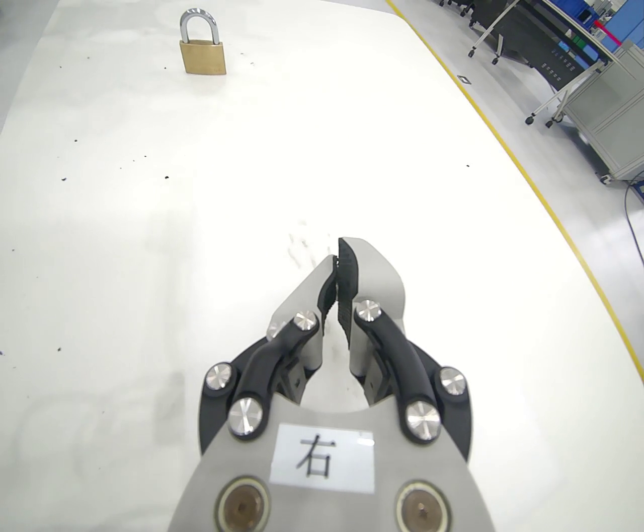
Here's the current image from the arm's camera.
[request] What's the range from the camera to the surface at (368, 81), in cm? Tell me briefly.
[reply] The distance between the lens and the surface at (368, 81) is 33 cm.
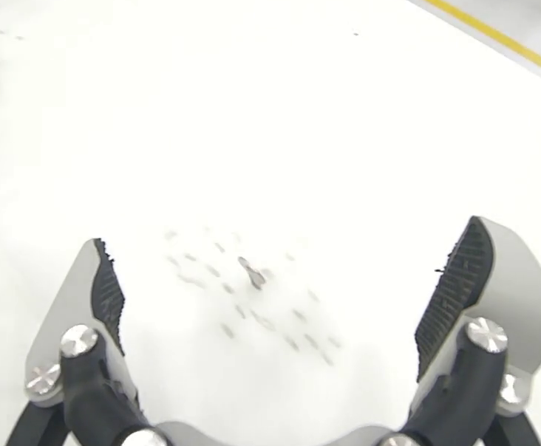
[request] What's the range from the camera to the surface at (267, 354), in cm? Tell me briefly.
[reply] The distance between the lens and the surface at (267, 354) is 18 cm.
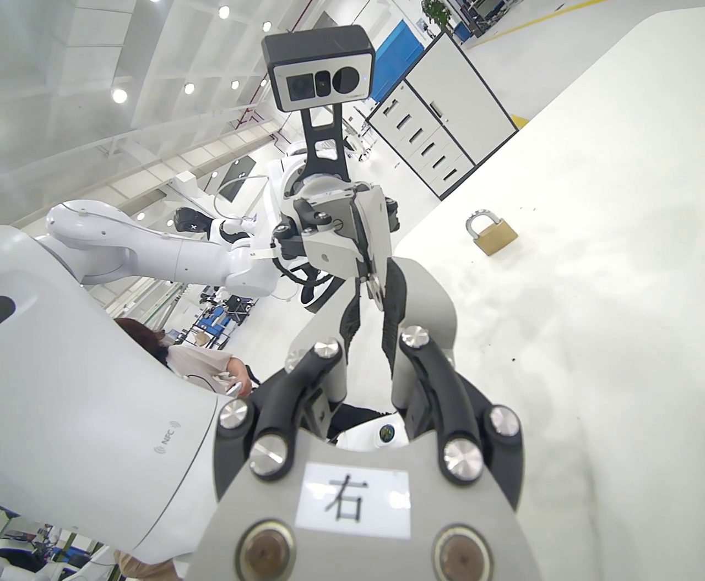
[request] What's the range from the camera to the surface at (575, 340), in cm? Tell me briefly.
[reply] The distance between the lens and the surface at (575, 340) is 20 cm.
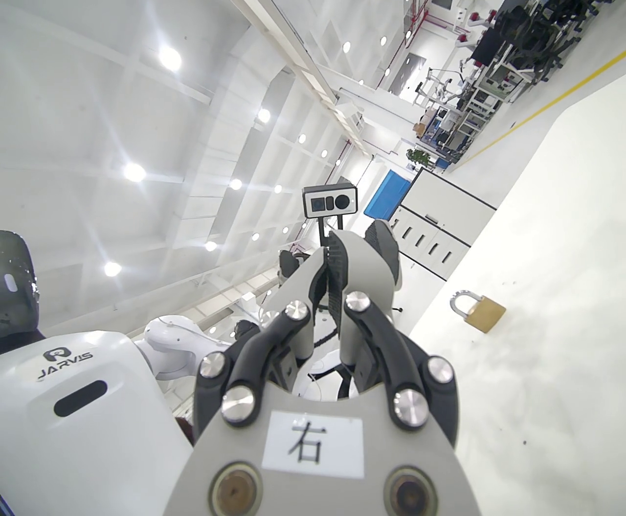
[request] What's the range from the camera to the surface at (463, 421), in cm? Tell me briefly.
[reply] The distance between the lens and the surface at (463, 421) is 27 cm.
